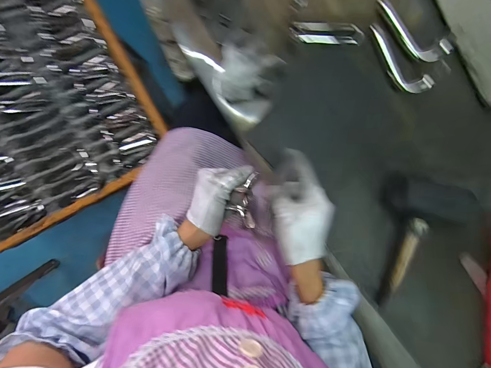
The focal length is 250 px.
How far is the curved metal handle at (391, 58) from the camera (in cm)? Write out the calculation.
Edges: (369, 27), (431, 88)
Physical size ≈ 13.5 cm
Apparent size = √((431 - 369)² + (88 - 27)²) = 87 px
Distance = focal length · physical size / apparent size = 250 · 13.5 / 87 = 38.8 cm
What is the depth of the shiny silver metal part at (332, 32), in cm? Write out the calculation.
Edges: (291, 32), (364, 35)
Physical size ≈ 11.3 cm
Apparent size = √((364 - 291)² + (35 - 32)²) = 73 px
Distance = focal length · physical size / apparent size = 250 · 11.3 / 73 = 38.7 cm
